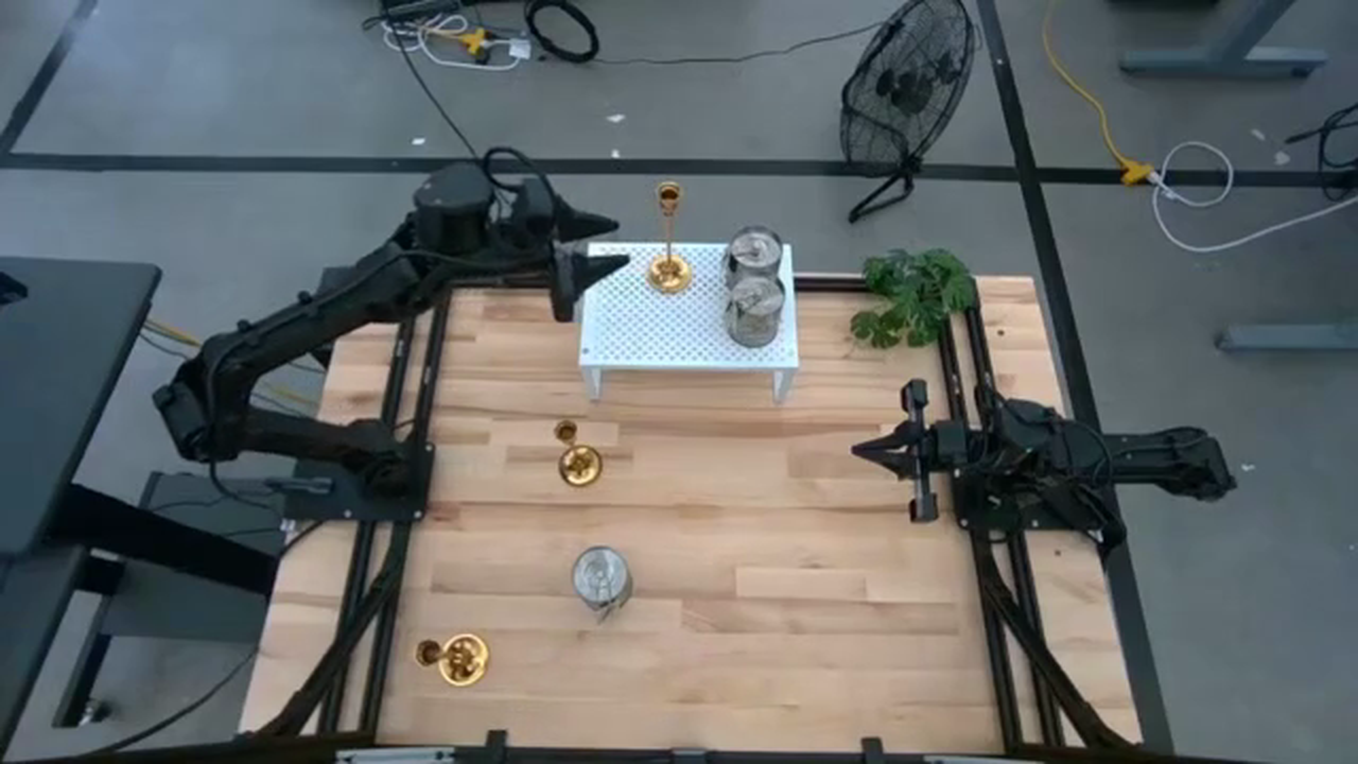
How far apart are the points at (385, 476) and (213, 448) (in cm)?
26.5
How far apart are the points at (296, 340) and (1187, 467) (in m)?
1.054
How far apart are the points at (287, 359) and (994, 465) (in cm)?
82.1
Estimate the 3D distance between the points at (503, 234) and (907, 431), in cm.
54.4
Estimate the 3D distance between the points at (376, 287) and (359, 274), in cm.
2.6
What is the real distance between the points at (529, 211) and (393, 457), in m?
0.426
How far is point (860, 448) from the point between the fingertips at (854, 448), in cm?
1.0
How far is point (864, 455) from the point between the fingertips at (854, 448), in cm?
1.6
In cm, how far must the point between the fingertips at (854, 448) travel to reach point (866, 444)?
1.7
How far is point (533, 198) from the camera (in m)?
0.703
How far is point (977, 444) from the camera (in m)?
0.849
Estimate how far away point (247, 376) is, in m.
0.660
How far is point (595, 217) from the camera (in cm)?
80.4
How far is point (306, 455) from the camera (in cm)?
82.2
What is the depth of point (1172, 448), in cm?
85.6
